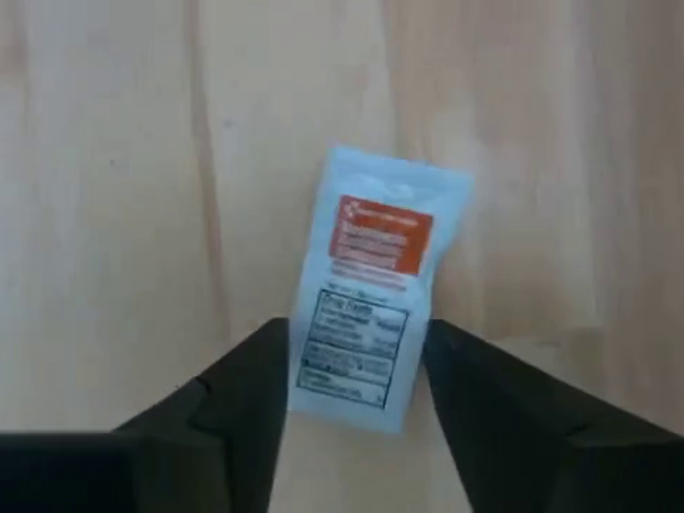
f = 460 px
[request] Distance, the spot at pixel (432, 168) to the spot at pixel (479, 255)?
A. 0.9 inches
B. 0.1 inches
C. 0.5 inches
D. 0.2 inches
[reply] A
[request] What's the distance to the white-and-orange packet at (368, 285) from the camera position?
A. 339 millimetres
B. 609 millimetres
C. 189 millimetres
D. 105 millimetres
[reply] D
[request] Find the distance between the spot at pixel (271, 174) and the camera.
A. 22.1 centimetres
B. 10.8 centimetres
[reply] B
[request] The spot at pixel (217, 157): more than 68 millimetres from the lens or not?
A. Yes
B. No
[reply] A
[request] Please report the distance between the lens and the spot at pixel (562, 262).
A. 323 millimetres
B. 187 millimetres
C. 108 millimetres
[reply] C
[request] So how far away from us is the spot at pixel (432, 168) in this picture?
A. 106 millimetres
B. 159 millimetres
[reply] A
